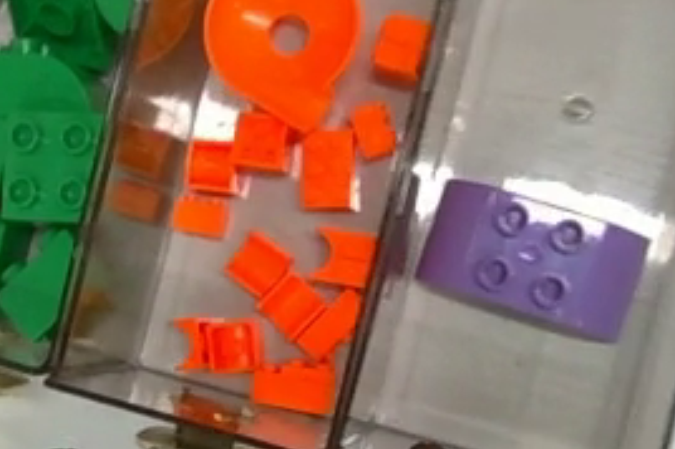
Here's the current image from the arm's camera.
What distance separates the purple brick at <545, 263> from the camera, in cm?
27.9cm.

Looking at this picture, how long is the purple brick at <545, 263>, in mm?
60mm.

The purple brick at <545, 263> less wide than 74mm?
Yes.

